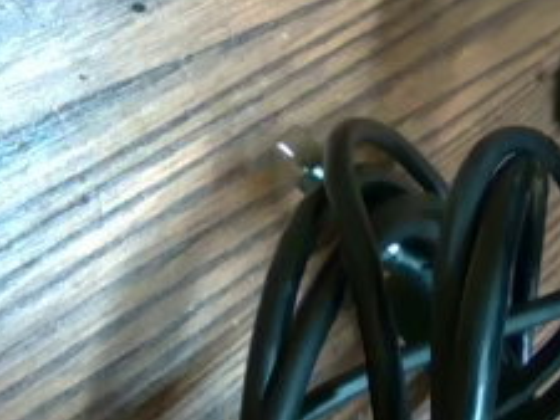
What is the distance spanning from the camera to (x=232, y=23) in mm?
160

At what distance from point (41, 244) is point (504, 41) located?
113mm

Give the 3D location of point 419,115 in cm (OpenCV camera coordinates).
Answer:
(3.1, -2.1, 18.0)

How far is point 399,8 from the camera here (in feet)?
0.58

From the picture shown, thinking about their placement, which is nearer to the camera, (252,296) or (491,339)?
(491,339)

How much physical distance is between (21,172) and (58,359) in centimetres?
3.2

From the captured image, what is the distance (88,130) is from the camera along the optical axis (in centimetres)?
14.9

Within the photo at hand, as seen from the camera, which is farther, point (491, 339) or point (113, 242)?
point (113, 242)

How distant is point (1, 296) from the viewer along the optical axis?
0.14 m

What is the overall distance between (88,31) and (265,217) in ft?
0.15

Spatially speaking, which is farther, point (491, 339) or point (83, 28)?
point (83, 28)

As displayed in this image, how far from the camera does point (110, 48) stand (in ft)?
0.49

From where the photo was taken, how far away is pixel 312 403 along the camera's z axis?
0.16m

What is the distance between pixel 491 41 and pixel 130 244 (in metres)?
0.10

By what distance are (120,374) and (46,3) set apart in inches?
2.52

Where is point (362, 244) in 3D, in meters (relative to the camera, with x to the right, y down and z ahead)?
(0.013, 0.005, 0.128)

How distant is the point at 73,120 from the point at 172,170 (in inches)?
0.73

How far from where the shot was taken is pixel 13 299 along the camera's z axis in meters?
0.14

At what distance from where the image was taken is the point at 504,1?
0.19 metres

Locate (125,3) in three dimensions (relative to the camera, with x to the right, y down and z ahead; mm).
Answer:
(-26, -36, 151)

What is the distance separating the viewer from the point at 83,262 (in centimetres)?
14.9
